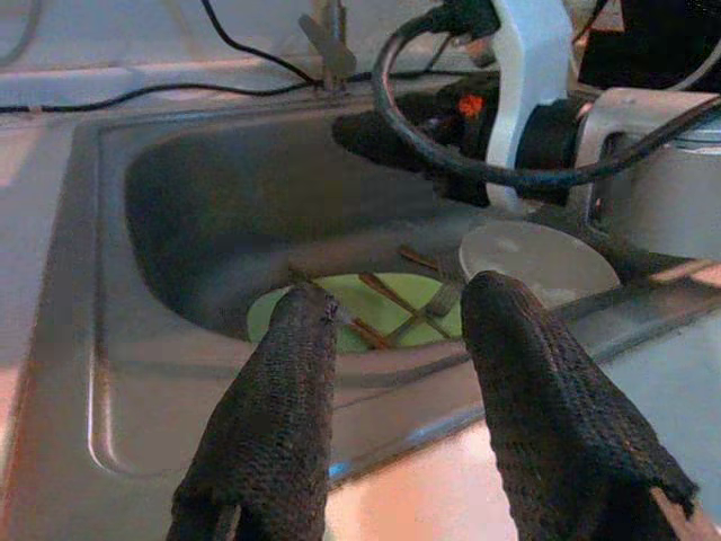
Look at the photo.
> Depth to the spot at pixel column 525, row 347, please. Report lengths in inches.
~2.9 inches
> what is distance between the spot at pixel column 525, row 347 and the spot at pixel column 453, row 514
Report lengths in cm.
~6.4 centimeters
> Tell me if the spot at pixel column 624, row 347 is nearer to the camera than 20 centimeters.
yes
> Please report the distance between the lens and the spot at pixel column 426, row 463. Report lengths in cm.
~12.5 centimeters
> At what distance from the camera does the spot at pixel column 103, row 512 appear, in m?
~0.110 meters
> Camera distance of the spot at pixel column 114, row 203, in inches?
~11.0 inches
